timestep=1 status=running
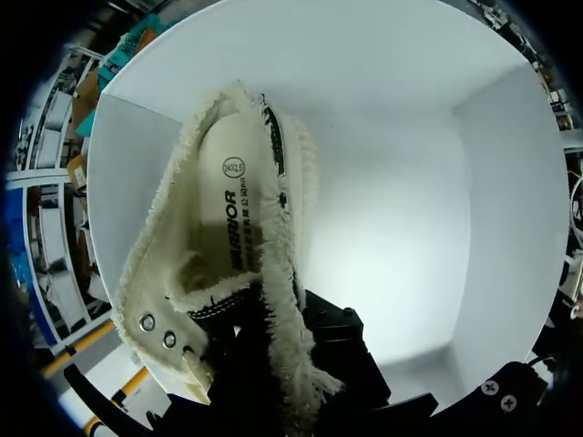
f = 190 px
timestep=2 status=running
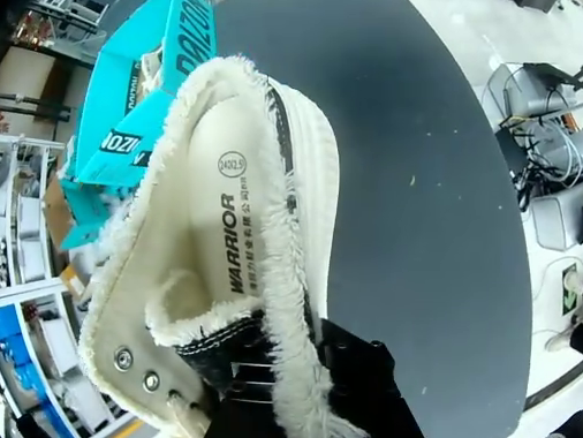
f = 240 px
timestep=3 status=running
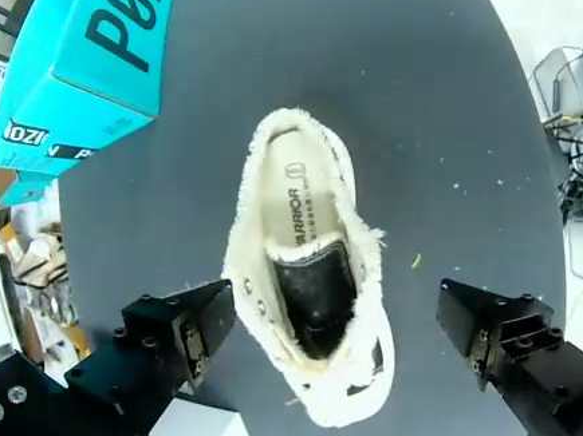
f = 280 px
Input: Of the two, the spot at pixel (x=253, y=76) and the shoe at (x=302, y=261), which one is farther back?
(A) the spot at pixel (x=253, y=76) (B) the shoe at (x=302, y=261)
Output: (A)
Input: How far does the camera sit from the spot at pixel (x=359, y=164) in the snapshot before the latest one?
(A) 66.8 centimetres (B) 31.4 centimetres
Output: (B)
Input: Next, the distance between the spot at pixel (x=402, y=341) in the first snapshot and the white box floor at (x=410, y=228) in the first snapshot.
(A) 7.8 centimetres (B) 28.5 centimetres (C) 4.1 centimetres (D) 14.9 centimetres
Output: (D)
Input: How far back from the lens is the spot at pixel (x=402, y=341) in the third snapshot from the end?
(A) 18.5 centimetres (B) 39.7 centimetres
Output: (A)
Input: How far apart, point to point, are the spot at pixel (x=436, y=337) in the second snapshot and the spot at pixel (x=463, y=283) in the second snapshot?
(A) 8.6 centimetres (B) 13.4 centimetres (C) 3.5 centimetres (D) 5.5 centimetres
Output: (A)
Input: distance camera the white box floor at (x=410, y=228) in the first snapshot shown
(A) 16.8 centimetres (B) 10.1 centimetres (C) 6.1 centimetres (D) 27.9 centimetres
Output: (A)
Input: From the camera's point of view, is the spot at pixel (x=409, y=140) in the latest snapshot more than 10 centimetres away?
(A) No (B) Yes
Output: (B)
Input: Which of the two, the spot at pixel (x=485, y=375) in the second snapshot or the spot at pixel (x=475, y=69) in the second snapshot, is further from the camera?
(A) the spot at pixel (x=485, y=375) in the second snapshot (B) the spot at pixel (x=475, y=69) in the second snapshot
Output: (B)
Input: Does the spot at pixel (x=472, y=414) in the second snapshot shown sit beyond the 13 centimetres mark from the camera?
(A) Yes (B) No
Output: (A)
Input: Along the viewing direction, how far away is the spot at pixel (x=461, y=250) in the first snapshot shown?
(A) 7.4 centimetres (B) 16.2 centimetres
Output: (B)
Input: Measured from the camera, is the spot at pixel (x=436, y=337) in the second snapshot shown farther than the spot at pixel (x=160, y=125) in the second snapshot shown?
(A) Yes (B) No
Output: (B)
